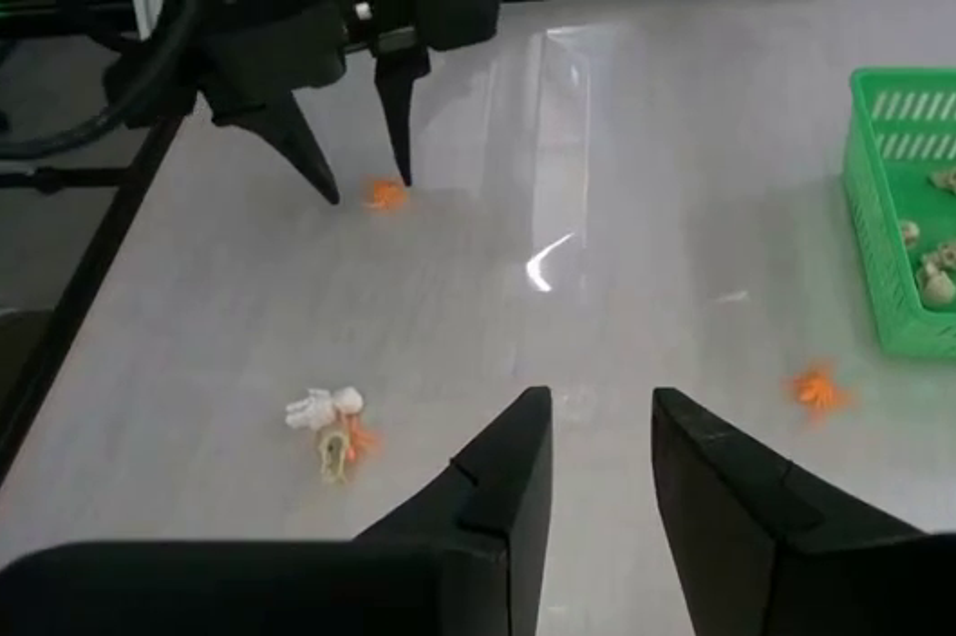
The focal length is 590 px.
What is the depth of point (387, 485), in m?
0.269
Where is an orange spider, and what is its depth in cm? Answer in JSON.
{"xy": [821, 396], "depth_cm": 27.3}
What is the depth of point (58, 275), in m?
0.349
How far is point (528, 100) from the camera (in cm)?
39.9
